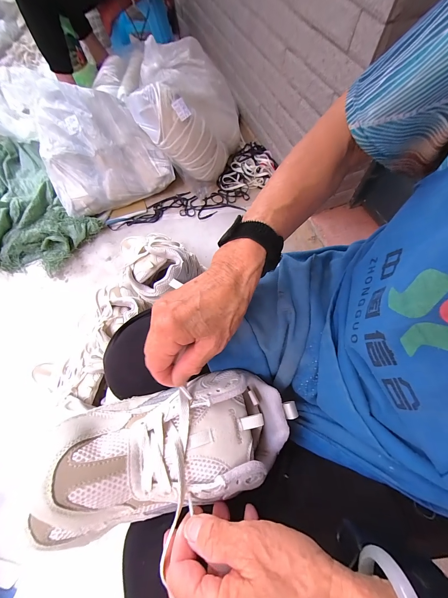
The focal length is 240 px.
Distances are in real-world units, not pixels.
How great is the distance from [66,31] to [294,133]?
1.304m

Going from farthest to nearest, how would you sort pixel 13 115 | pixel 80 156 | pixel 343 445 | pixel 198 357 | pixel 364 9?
pixel 13 115, pixel 80 156, pixel 364 9, pixel 343 445, pixel 198 357

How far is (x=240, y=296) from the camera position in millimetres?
206

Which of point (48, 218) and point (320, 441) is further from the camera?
point (48, 218)

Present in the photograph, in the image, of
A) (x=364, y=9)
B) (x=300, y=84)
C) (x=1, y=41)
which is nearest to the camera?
(x=364, y=9)

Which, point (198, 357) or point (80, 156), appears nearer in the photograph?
point (198, 357)

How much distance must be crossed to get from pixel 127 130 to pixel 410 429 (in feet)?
3.483

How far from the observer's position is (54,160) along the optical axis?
81.3cm

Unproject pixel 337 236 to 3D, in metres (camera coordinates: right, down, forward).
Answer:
(0.389, -0.212, 0.836)

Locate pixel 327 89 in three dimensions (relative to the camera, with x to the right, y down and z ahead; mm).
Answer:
(249, -505, 591)

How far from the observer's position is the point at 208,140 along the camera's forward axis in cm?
83.1

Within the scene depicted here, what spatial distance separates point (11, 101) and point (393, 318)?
1713 millimetres

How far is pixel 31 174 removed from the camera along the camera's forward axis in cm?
109.1

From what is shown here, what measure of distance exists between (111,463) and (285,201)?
10.50 inches

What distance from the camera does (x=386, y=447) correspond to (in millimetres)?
232

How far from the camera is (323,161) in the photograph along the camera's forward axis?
0.785 feet

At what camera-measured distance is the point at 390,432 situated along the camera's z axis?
230mm

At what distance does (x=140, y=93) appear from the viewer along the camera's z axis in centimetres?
79.7

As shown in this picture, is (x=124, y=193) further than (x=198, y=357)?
Yes

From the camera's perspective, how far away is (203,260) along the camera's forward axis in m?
0.851

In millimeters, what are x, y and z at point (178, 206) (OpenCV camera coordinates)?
(-177, -357, 942)

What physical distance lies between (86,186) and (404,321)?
0.983 m

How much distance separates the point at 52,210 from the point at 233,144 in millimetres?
738
